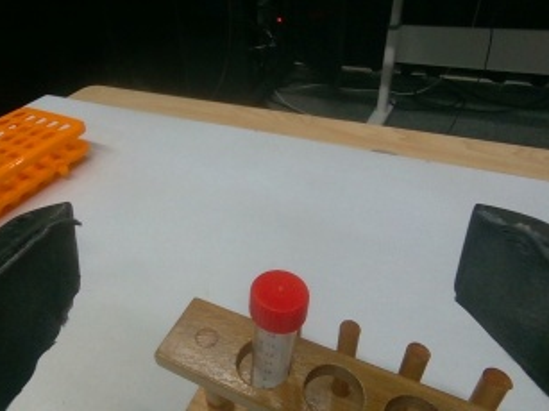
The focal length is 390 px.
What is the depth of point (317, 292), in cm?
29.0
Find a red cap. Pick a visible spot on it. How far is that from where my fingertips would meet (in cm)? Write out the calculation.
Where the fingertips would meet: at (257, 225), depth: about 11.2 cm
Red cap: at (278, 308), depth: about 12.8 cm
Ahead = object depth - fingertip depth = 12.8 - 11.2 = 1.6 cm
Right of the fingertips: about 0.8 cm
Down from the fingertips: about 2.8 cm
Total distance = sqrt(ahead^2 + right^2 + down^2) = sqrt(1.6^2 + 0.8^2 + 2.8^2) = 3.3 cm
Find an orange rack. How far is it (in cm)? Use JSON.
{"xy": [36, 147], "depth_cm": 41.3}
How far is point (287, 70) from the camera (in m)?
2.15
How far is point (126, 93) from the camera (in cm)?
67.7
